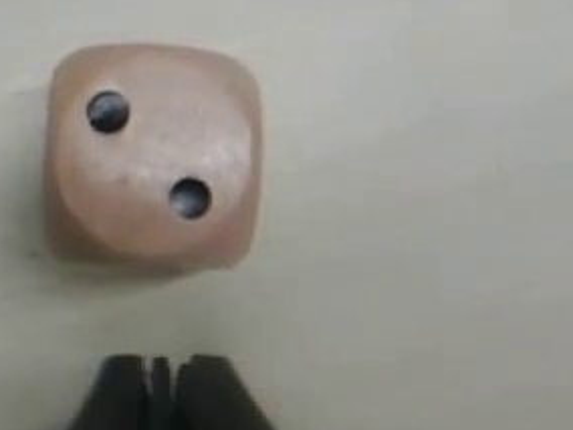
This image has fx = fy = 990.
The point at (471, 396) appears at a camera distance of 0.170 m.
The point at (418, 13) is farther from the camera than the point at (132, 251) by 0.040 m.
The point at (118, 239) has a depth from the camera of 0.130 m.
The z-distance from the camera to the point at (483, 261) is 0.171 m.
